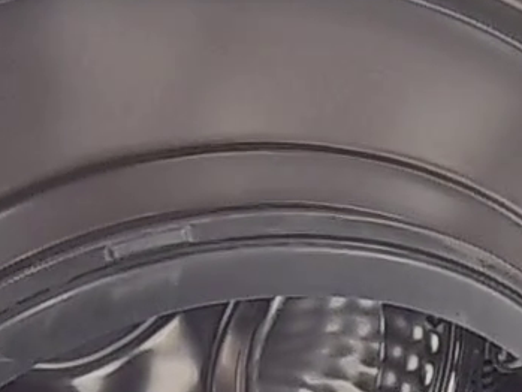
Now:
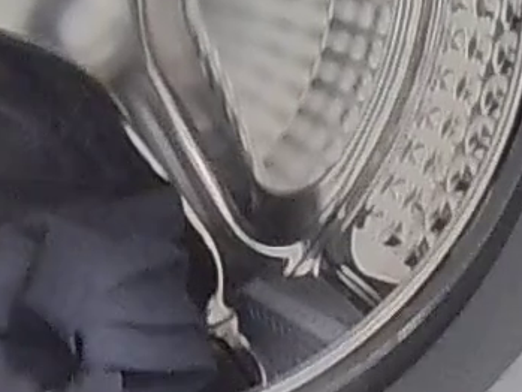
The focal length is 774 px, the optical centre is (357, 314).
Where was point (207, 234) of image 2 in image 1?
out of view
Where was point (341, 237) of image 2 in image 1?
out of view
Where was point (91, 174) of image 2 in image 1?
out of view
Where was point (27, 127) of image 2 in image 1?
out of view
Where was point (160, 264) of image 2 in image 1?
out of view
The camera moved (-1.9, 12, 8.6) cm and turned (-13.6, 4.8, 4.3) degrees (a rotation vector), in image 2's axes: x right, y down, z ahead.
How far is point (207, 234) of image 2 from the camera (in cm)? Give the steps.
In image 1: out of view, so can't triangulate
Depth ≈ 50.8 cm
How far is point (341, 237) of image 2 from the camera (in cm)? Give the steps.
In image 1: out of view, so can't triangulate
Depth ≈ 55.4 cm
